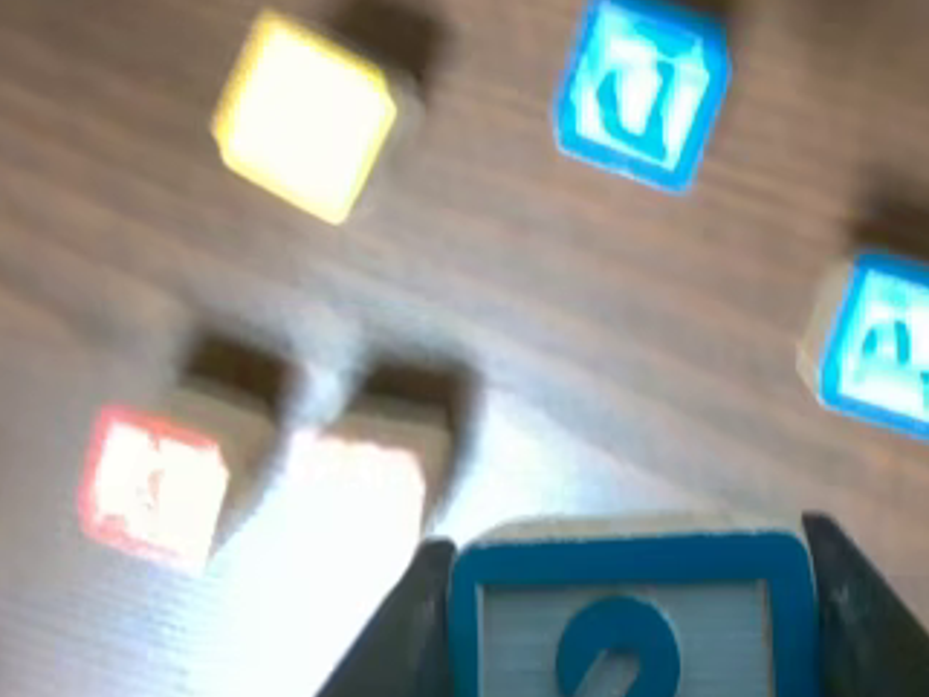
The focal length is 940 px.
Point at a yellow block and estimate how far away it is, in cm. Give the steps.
Pixel: (305, 120)
Edges: (229, 81), (377, 155)
Apparent size = sqrt((377 - 229)^2 + (155 - 81)^2) = 165 px
Physical size ≈ 3.5 cm
Distance from the camera = focal length * physical size / apparent size = 940 * 3.5 / 165 = 19.9 cm
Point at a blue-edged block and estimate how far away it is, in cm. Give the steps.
Pixel: (646, 76)
Edges: (614, 172), (672, 5)
Apparent size = sqrt((672 - 614)^2 + (172 - 5)^2) = 177 px
Physical size ≈ 3.6 cm
Distance from the camera = focal length * physical size / apparent size = 940 * 3.6 / 177 = 19.1 cm
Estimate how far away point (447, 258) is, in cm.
23.2
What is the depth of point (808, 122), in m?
0.224
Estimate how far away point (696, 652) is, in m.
0.075
